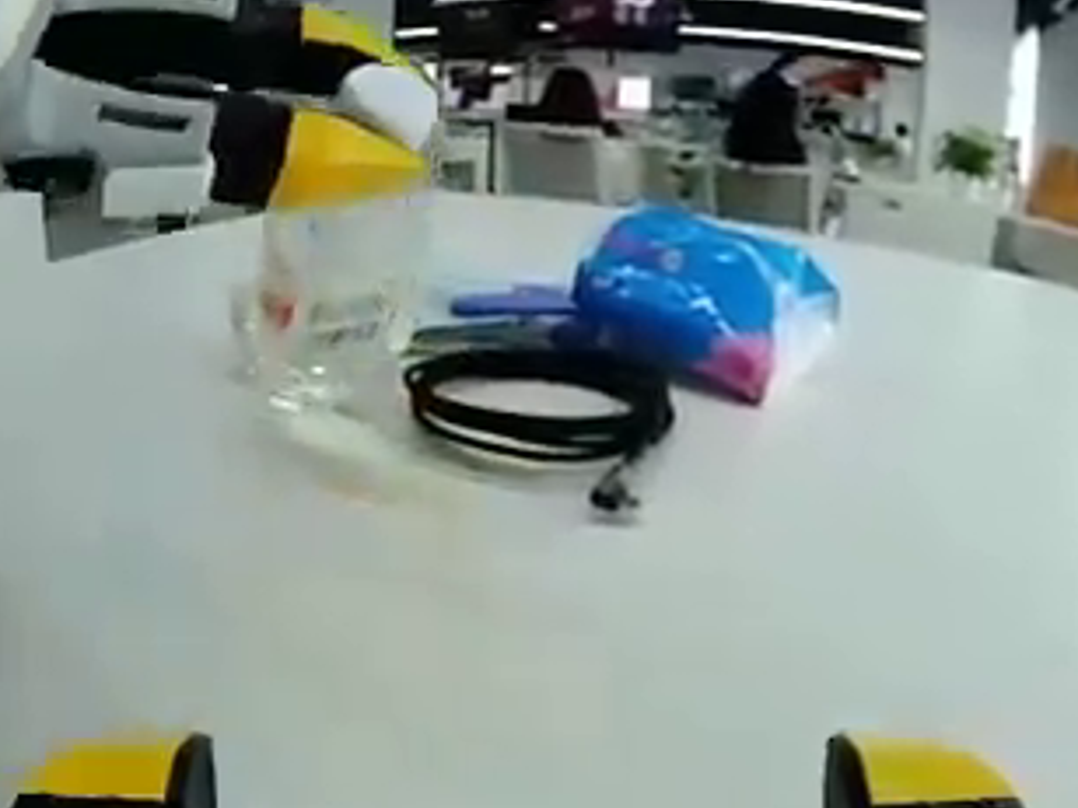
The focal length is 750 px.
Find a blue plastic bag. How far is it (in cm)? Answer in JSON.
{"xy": [729, 306], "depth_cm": 39.7}
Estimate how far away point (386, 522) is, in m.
0.276
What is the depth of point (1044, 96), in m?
4.534
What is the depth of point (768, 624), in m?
0.224
